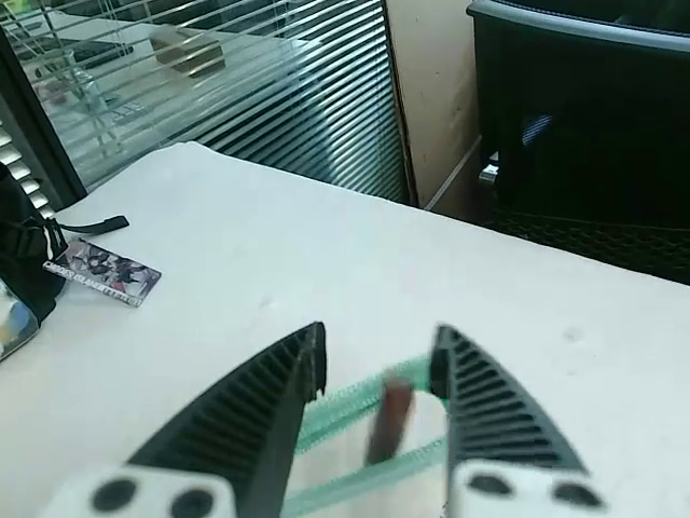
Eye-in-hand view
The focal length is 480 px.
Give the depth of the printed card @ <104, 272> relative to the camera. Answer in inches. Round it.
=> 20
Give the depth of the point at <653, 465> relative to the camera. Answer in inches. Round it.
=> 13
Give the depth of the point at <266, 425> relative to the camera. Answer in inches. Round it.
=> 4
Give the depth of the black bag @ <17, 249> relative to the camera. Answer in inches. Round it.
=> 18
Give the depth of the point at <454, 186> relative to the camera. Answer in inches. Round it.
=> 59
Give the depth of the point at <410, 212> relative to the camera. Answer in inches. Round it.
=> 22
